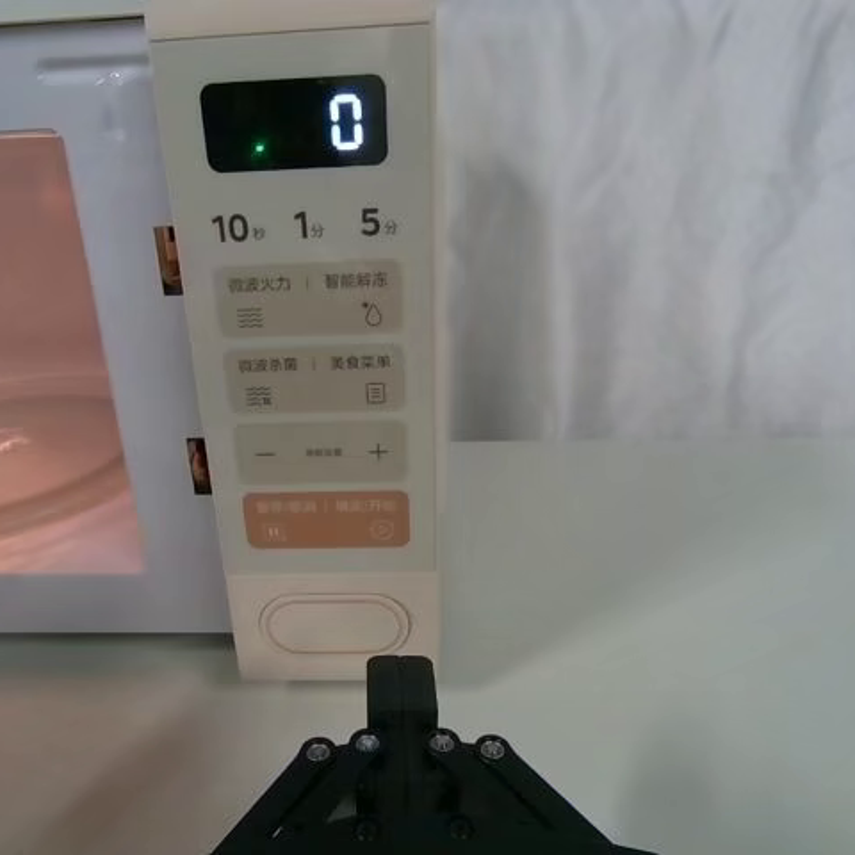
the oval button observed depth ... 27 centimetres
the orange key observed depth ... 25 centimetres
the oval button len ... 6 centimetres
